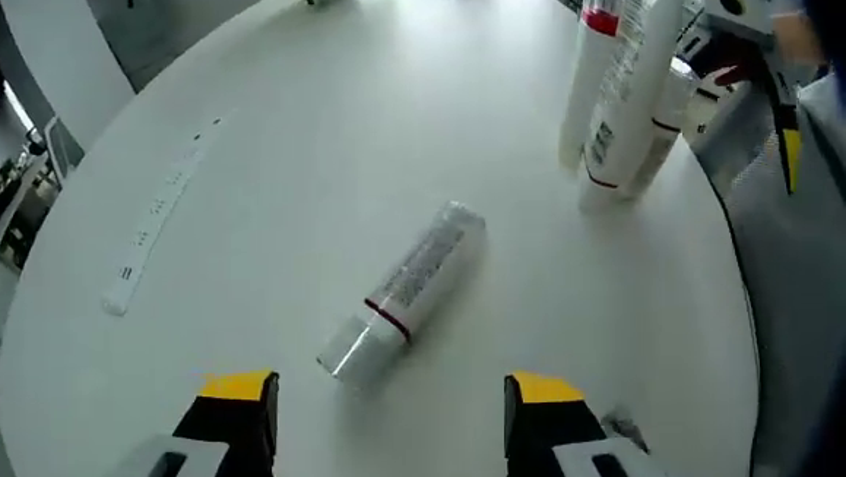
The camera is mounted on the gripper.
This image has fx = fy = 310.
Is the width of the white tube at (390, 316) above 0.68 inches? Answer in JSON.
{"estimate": true}
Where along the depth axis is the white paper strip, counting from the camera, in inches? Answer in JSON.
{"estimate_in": 10.6}
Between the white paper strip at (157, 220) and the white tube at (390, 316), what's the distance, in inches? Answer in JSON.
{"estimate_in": 11.2}
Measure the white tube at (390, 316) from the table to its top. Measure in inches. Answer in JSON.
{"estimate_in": 1.2}
